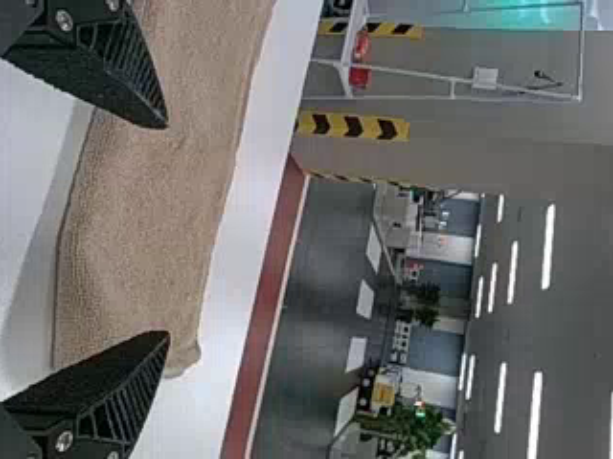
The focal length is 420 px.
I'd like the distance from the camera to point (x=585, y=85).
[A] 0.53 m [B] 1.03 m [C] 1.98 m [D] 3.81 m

[C] 1.98 m

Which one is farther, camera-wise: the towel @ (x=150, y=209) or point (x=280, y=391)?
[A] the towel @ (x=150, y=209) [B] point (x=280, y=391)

[B] point (x=280, y=391)

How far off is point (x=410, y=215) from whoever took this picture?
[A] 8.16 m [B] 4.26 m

[A] 8.16 m

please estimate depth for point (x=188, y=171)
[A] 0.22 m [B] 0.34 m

[B] 0.34 m

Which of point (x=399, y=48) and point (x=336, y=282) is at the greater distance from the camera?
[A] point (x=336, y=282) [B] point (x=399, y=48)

[A] point (x=336, y=282)

